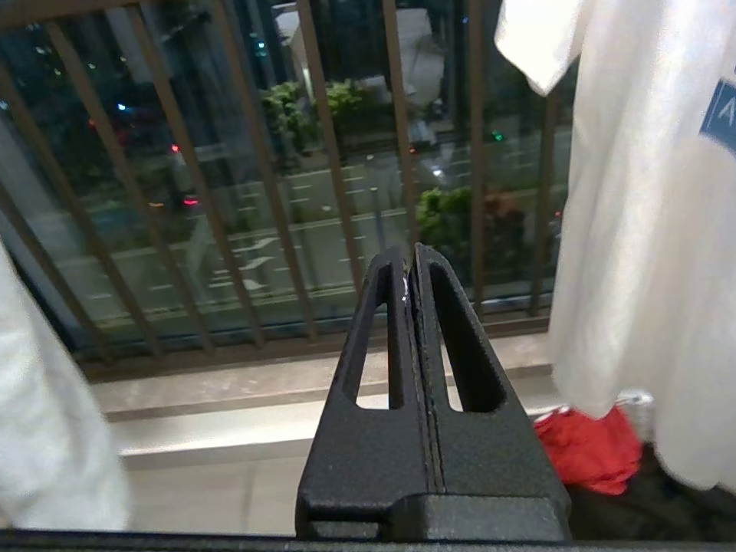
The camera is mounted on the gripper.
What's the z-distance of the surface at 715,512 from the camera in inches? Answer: 28.2
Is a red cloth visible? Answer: yes
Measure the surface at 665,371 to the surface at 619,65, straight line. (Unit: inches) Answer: 14.1
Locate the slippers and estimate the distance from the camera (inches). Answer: not in view
